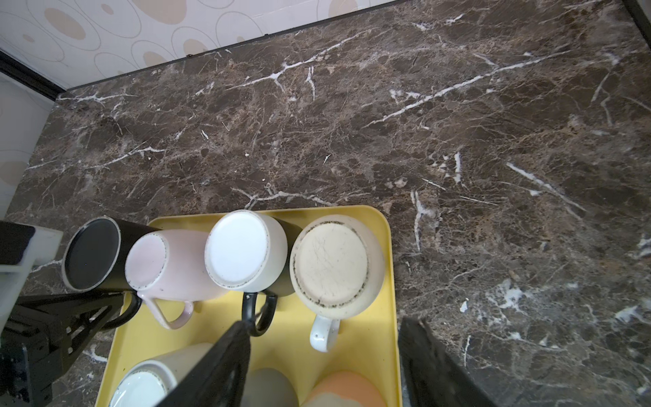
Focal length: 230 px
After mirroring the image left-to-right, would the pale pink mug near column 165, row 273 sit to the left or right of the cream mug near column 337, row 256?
Right.
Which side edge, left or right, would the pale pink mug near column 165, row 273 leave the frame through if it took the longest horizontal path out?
Right.
